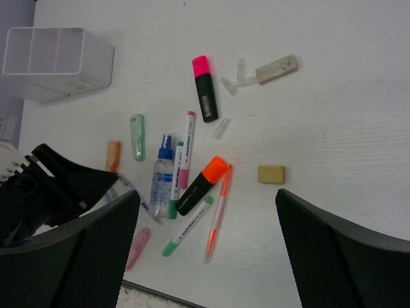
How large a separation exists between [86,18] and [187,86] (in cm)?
38.7

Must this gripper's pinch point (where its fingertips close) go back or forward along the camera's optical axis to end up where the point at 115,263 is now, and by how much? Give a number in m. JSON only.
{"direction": "back", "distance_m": 0.040}

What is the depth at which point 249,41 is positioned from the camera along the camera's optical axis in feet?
1.200

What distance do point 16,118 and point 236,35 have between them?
2.326 ft

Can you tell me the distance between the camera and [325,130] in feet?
0.986

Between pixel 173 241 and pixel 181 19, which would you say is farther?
pixel 181 19

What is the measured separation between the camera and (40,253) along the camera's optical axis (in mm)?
62

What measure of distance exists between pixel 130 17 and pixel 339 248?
578 millimetres

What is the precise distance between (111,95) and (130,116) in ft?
0.266

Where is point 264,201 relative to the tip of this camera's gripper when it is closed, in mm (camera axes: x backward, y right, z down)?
(-179, 72, 39)

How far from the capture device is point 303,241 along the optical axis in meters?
0.106

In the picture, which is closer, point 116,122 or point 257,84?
point 257,84

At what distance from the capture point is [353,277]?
2.73 inches

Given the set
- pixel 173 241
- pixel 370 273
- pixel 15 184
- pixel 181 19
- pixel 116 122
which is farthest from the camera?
pixel 116 122

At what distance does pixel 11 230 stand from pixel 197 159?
0.779ft

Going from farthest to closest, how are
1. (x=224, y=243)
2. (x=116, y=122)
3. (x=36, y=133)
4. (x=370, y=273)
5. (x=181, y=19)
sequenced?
1. (x=36, y=133)
2. (x=116, y=122)
3. (x=181, y=19)
4. (x=224, y=243)
5. (x=370, y=273)

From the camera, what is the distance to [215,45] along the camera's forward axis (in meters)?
0.397

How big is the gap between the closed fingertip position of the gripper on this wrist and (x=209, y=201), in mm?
218

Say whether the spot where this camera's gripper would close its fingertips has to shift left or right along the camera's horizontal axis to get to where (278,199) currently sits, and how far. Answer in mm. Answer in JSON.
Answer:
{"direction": "right", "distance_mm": 41}

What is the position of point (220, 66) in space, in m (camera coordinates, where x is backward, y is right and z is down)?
(-0.387, 0.015, -0.141)

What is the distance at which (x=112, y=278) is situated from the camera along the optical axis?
107mm

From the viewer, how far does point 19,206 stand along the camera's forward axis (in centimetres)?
25.6

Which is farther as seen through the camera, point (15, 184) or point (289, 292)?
point (289, 292)

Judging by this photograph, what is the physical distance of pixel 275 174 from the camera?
313mm

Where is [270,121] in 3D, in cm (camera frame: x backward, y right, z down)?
(-33.7, 8.1, -4.9)

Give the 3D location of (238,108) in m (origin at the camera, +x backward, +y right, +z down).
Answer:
(-0.363, 0.041, -0.072)

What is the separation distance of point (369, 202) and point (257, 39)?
258 mm
